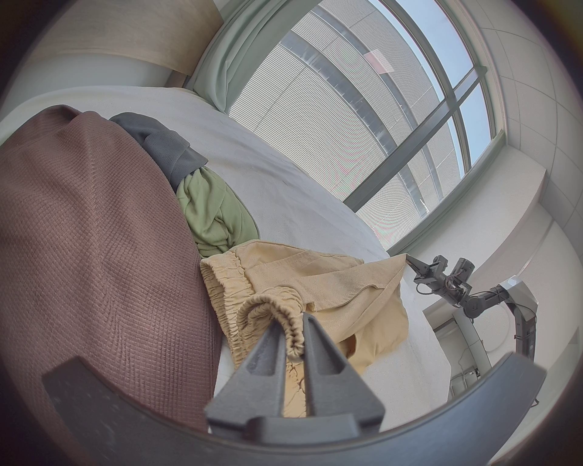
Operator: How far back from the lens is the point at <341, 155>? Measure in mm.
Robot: 1171 mm.
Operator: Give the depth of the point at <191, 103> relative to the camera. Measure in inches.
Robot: Approximately 17.8 in.
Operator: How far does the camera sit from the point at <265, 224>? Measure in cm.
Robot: Around 25.8 cm.
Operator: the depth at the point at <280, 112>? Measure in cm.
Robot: 88.1 cm or so.
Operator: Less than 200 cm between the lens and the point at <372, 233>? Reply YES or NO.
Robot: YES
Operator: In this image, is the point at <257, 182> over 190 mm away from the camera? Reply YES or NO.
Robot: YES
